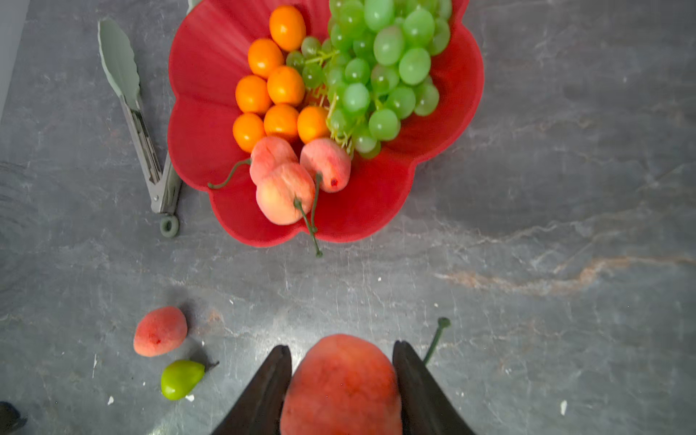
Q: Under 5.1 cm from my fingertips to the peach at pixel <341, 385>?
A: Yes.
